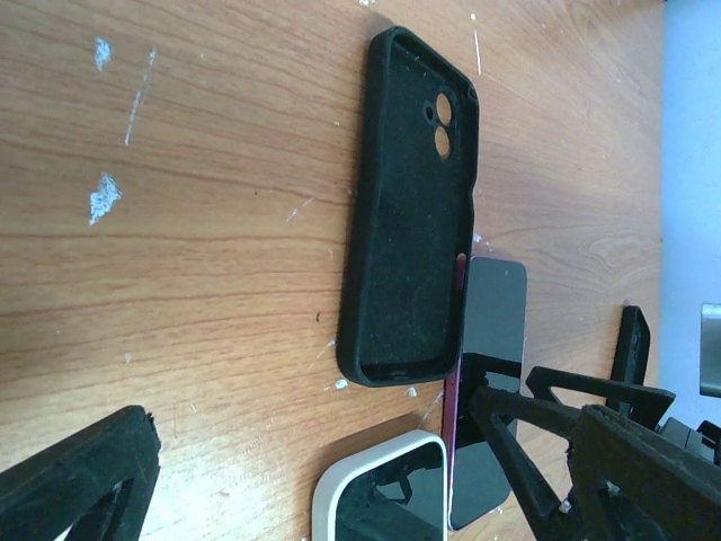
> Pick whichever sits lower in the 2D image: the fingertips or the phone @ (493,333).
the fingertips
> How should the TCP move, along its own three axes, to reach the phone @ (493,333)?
right 3.0 inches, down 2.6 inches, forward 5.6 inches
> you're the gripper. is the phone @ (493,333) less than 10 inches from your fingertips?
yes
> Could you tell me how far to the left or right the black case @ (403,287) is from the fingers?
right 0.7 inches
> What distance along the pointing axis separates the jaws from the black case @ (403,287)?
approx. 4.1 inches
